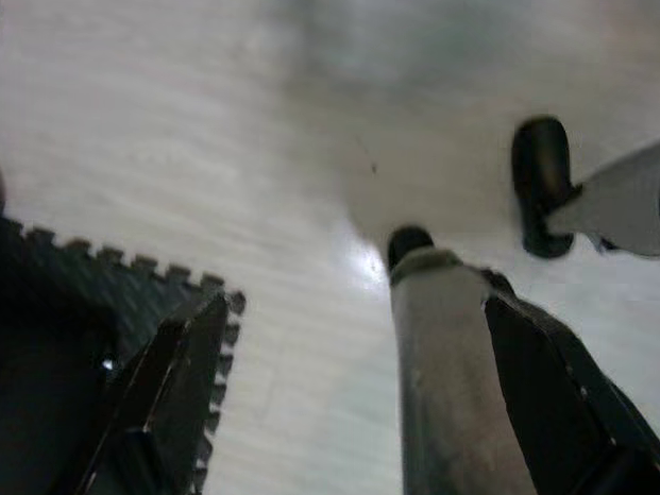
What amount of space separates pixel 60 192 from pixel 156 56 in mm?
226

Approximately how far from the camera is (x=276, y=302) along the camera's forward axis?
0.60 metres

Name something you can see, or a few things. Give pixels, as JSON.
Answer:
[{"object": "dark foam mat", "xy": [51, 314]}]

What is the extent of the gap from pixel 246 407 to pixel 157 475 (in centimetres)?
58.5

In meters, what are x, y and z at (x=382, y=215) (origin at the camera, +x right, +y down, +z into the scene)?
(0.069, -0.043, 0.578)

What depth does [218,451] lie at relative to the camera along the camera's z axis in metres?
0.63

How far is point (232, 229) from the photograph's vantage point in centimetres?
58.4

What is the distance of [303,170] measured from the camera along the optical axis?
570 mm

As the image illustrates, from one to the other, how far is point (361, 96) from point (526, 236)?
281mm

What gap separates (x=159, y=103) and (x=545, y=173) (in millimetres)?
493

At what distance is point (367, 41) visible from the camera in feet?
1.78

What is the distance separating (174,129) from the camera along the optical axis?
0.56 meters

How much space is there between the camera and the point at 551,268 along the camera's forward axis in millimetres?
578

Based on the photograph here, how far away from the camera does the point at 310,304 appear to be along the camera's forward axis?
1.956 ft

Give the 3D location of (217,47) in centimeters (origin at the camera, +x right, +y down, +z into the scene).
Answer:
(-14.3, -25.5, 54.8)
